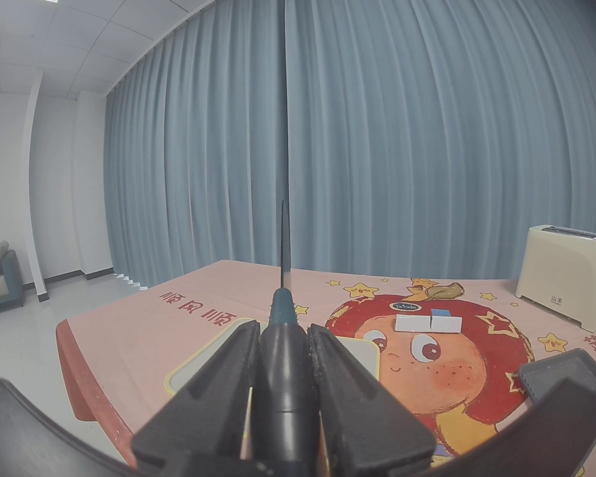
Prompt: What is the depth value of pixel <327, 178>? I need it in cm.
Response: 102.1 cm.

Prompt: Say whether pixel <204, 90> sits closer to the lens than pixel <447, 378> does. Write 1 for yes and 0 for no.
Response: 0

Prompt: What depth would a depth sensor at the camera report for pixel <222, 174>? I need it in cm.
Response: 128.5 cm.

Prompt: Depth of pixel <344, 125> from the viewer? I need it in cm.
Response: 97.0 cm.

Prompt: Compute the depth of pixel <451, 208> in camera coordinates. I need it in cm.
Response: 82.7 cm.

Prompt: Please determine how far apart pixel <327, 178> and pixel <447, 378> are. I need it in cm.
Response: 95.4 cm.

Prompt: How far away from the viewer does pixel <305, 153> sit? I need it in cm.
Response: 104.9 cm.

